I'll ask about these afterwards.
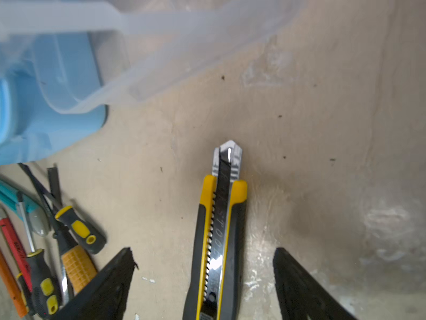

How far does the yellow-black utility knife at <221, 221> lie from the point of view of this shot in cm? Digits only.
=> 12.1
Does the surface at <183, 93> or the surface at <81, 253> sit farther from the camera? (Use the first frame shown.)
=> surface at <81, 253>
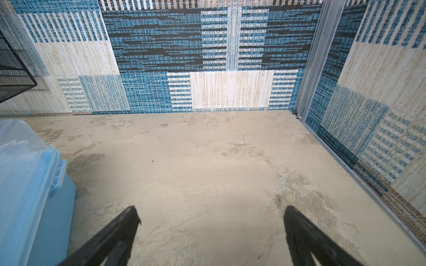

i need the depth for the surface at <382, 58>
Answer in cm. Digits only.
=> 26.5
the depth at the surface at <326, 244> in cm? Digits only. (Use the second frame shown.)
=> 6.5
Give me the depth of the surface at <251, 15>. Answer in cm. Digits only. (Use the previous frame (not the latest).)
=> 10.7
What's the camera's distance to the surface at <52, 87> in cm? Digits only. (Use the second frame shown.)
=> 46.9
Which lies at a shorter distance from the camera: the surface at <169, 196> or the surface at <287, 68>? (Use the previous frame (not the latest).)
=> surface at <287, 68>
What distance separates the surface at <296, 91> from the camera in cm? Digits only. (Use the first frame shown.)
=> 10.4
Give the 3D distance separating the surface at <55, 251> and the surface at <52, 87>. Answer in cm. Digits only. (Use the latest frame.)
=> 51.4
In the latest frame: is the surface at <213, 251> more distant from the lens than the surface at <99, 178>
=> Nope.
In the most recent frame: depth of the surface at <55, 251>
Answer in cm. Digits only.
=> 16.0
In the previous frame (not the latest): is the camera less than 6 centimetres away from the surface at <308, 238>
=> Nope.
